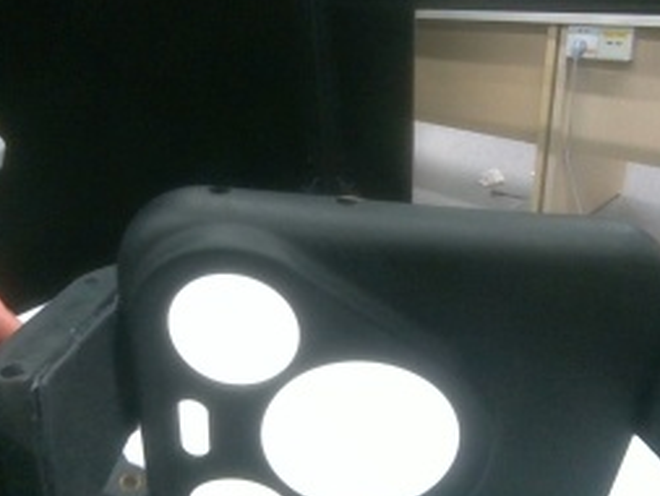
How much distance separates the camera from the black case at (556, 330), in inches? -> 3.1 in
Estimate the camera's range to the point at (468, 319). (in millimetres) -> 79 mm
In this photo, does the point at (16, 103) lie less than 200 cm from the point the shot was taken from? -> yes
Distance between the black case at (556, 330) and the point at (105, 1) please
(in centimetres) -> 123.9 cm
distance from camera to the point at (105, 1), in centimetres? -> 111.1 cm
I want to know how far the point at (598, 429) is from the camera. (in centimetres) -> 8.3 cm
